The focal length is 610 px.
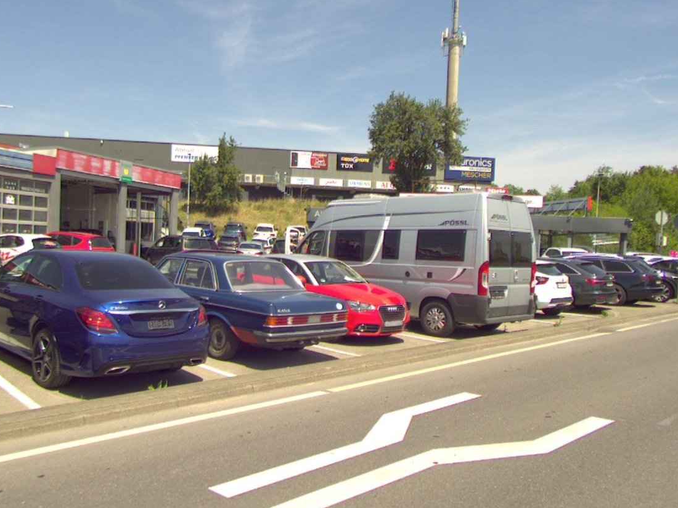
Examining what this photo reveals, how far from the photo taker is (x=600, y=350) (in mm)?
10706

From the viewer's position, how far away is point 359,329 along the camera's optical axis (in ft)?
33.9

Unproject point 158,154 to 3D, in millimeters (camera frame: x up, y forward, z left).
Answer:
(12263, 75487, 22879)

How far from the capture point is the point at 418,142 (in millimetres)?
63434

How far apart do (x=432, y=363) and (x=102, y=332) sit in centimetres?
479

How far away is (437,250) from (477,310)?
1380 mm

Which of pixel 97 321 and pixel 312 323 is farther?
pixel 312 323

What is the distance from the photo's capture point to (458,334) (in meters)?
12.4

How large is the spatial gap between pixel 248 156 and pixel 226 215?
14.2 m

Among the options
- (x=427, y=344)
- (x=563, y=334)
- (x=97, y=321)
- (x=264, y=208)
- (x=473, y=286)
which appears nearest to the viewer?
(x=97, y=321)

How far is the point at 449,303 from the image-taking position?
1194 cm

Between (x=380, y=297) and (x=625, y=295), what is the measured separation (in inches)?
488

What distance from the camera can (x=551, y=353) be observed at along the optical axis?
33.5 ft

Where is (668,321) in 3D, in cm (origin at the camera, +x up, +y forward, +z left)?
(-155, 1608, -773)

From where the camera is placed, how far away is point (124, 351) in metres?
5.91

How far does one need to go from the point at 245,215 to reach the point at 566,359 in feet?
194

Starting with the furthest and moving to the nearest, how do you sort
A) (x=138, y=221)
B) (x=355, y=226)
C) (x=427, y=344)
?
(x=138, y=221) → (x=355, y=226) → (x=427, y=344)

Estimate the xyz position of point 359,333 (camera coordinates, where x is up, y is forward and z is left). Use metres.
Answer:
(-1.28, 10.36, -0.31)

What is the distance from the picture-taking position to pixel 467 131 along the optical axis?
65686 mm

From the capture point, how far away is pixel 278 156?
7956 centimetres

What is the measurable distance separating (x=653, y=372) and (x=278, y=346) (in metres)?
4.93

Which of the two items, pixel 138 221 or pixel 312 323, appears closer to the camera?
pixel 312 323
